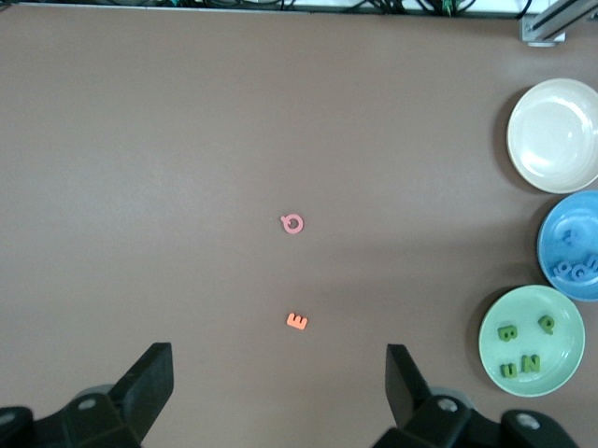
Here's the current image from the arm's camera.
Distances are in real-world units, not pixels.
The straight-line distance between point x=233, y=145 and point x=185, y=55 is 0.167 m.
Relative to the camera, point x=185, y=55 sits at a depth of 0.597 m.
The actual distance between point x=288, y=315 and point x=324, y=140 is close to 0.308 m.
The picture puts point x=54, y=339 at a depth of 0.590 m.
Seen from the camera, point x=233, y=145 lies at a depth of 0.608 m.
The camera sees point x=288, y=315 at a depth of 0.622 m.
